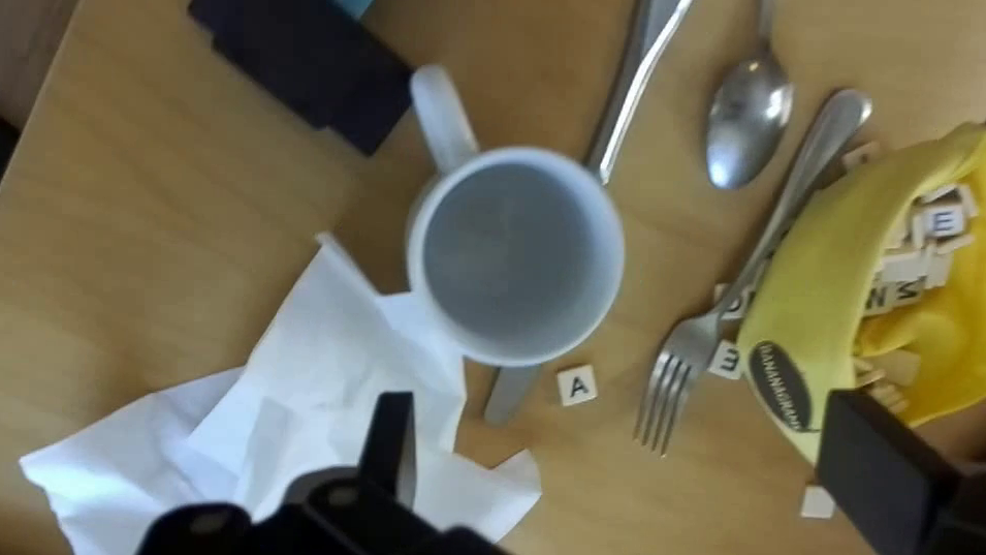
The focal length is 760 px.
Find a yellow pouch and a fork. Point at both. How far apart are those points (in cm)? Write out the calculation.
Yellow pouch: at (802, 335), depth ~ 37.6 cm
Fork: at (688, 350), depth ~ 40.3 cm
Difference across the image ~ 5.0 cm
Depth difference = 40.3 - 37.6 = 2.7 cm
Straight-line distance = sqrt(difference across the image**2 + depth difference**2) = sqrt(5.0**2 + 2.7**2) = 5.7 cm
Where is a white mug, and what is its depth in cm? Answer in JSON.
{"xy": [513, 232], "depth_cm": 33.5}
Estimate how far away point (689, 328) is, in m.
0.401
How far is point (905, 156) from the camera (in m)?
0.369
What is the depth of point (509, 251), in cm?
33.8
